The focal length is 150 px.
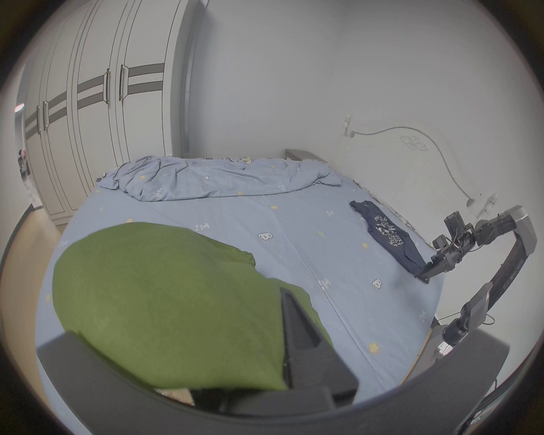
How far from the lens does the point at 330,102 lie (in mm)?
1341

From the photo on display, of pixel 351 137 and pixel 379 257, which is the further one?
pixel 351 137

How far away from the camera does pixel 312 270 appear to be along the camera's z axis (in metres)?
0.444

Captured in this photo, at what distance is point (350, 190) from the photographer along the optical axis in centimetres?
109.2

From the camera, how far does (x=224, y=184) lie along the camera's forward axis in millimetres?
695

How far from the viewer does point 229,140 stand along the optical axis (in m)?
1.443

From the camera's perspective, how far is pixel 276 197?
75.2cm

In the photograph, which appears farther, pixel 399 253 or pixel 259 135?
pixel 259 135

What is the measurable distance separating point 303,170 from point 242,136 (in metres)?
0.926

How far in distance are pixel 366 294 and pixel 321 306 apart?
18.5cm

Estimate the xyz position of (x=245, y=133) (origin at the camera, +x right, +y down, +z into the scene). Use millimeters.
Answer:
(-292, -918, 1456)

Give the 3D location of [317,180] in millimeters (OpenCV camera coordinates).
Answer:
(343, -276, 1050)

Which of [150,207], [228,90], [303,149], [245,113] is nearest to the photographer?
[150,207]

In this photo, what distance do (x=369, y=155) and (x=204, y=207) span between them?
1.360m

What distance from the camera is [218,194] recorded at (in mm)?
655

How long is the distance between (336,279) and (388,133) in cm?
123.4

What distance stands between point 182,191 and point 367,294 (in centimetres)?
83.7

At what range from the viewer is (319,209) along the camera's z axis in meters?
0.748

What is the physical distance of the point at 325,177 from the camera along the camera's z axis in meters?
1.064

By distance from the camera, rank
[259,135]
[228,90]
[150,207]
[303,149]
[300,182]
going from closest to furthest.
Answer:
[150,207]
[300,182]
[228,90]
[259,135]
[303,149]

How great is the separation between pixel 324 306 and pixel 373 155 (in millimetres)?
1289

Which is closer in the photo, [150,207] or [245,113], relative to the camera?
[150,207]

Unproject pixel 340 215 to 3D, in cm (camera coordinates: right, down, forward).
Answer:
(37.3, -1.1, 75.1)
